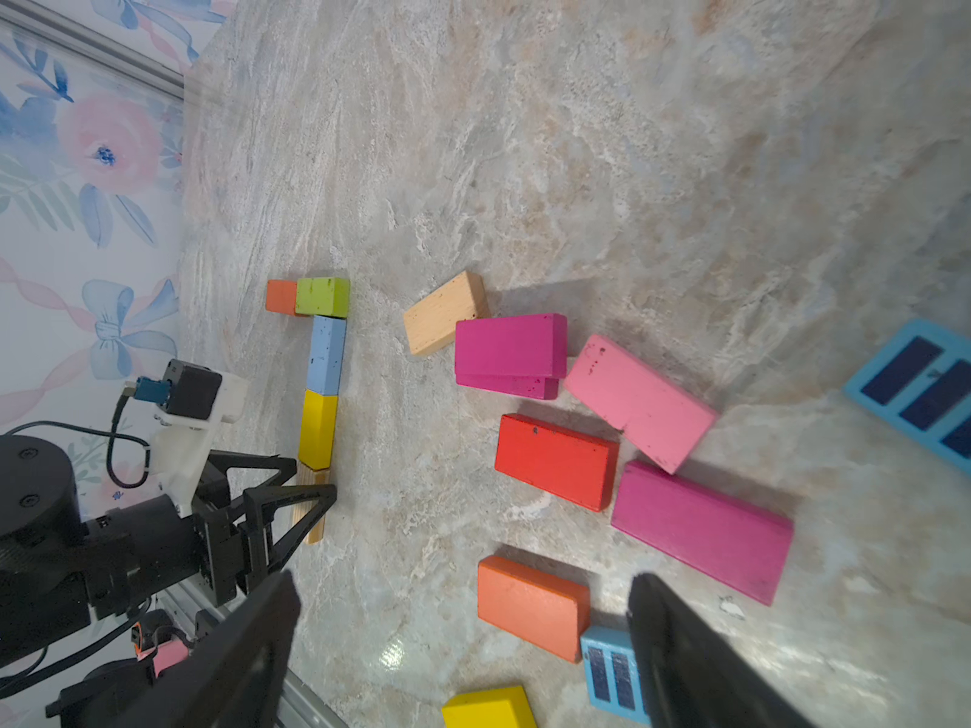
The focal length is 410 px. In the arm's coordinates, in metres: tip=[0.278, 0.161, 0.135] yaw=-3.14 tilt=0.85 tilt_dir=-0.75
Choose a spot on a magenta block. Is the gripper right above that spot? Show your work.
Magenta block: pixel (720, 534)
Going straight down, the gripper lands at: (632, 505)
Offset right in the image ≈ 0.033 m
Offset up in the image ≈ -0.005 m
Image right, in the arm's axes = (cos(yaw), sin(yaw)) = (cos(-3.14), sin(-3.14)) = (-1.000, -0.002)
Image up, in the arm's axes = (-sin(yaw), cos(yaw)) = (0.002, -1.000)
Move = offset right · image right + offset up · image up = 0.033 · (-1.000, -0.002) + (-0.005) · (0.002, -1.000) = (-0.033, 0.005) m
Goal = tip + move = (0.278, 0.161) + (-0.033, 0.005) = (0.245, 0.166) m
Length of the move = √((-0.033)² + 0.005²) = 0.033 m
Lined up (within 0.02 m)? 0.033 ≥ 0.02, so no
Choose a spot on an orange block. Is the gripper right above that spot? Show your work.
Orange block: pixel (529, 602)
Going straight down, the gripper lands at: (632, 505)
Offset right in the image ≈ -0.053 m
Offset up in the image ≈ -0.055 m
Image right, in the arm's axes = (cos(yaw), sin(yaw)) = (cos(-3.14), sin(-3.14)) = (-1.000, -0.002)
Image up, in the arm's axes = (-sin(yaw), cos(yaw)) = (0.002, -1.000)
Move = offset right · image right + offset up · image up = -0.053 · (-1.000, -0.002) + (-0.055) · (0.002, -1.000) = (0.053, 0.055) m
Goal = tip + move = (0.278, 0.161) + (0.053, 0.055) = (0.331, 0.216) m
Length of the move = √(0.053² + 0.055²) = 0.076 m
Lined up (within 0.02 m)? 0.076 ≥ 0.02, so no
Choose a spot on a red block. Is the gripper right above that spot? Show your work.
Red block: pixel (550, 456)
Going straight down, the gripper lands at: (632, 505)
Offset right in the image ≈ -0.040 m
Offset up in the image ≈ 0.016 m
Image right, in the arm's axes = (cos(yaw), sin(yaw)) = (cos(-3.14), sin(-3.14)) = (-1.000, -0.002)
Image up, in the arm's axes = (-sin(yaw), cos(yaw)) = (0.002, -1.000)
Move = offset right · image right + offset up · image up = -0.040 · (-1.000, -0.002) + 0.016 · (0.002, -1.000) = (0.040, -0.016) m
Goal = tip + move = (0.278, 0.161) + (0.040, -0.016) = (0.318, 0.145) m
Length of the move = √(0.040² + (-0.016)²) = 0.043 m
Lined up (within 0.02 m)? 0.043 ≥ 0.02, so no
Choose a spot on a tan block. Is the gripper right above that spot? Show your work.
Tan block: pixel (456, 304)
Going straight down, the gripper lands at: (632, 505)
Offset right in the image ≈ -0.102 m
Offset up in the image ≈ 0.096 m
Image right, in the arm's axes = (cos(yaw), sin(yaw)) = (cos(-3.14), sin(-3.14)) = (-1.000, -0.002)
Image up, in the arm's axes = (-sin(yaw), cos(yaw)) = (0.002, -1.000)
Move = offset right · image right + offset up · image up = -0.102 · (-1.000, -0.002) + 0.096 · (0.002, -1.000) = (0.102, -0.096) m
Goal = tip + move = (0.278, 0.161) + (0.102, -0.096) = (0.380, 0.065) m
Length of the move = √(0.102² + (-0.096)²) = 0.140 m
Lined up (within 0.02 m)? 0.140 ≥ 0.02, so no
